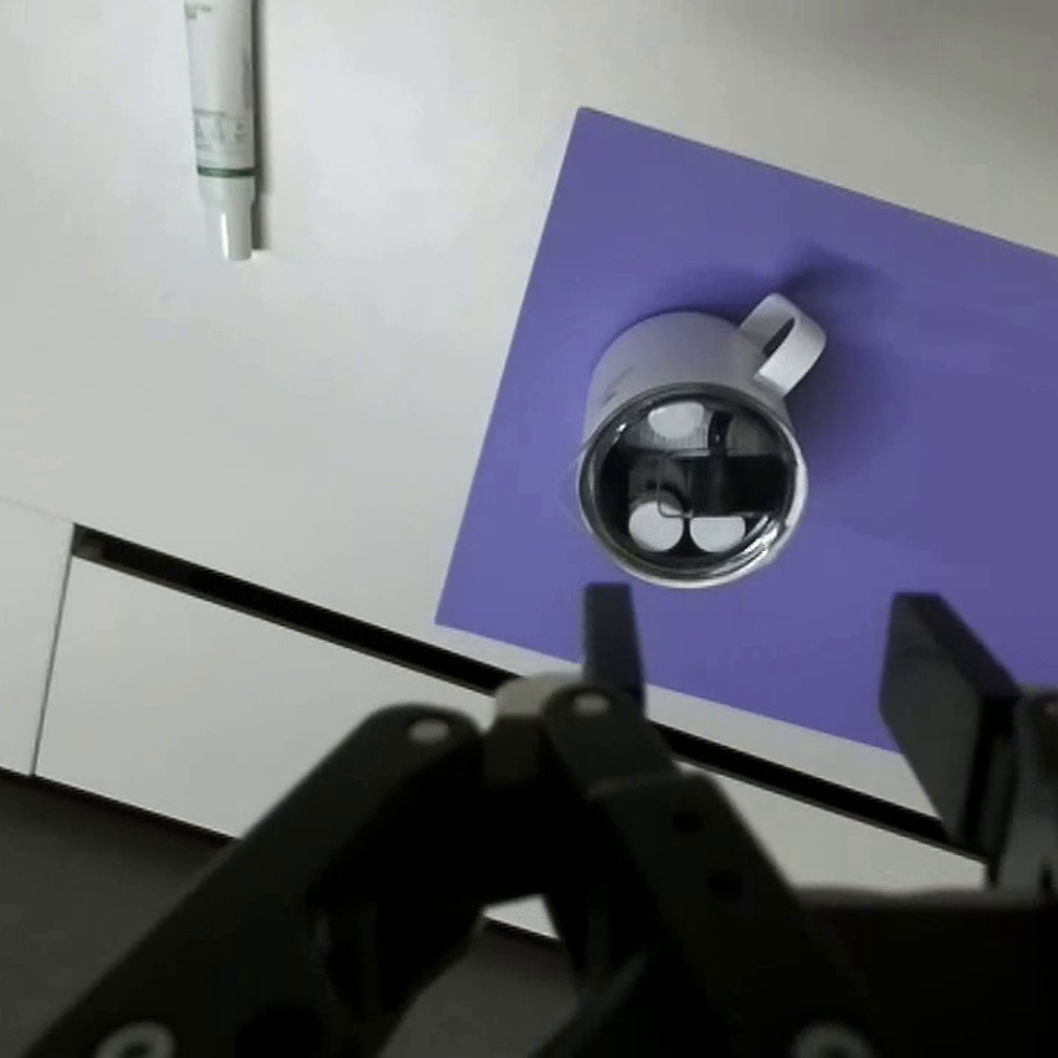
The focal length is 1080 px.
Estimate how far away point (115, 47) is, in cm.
43.8
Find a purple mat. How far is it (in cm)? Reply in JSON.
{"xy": [991, 381], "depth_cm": 47.7}
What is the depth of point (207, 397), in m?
0.506
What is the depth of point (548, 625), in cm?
55.0
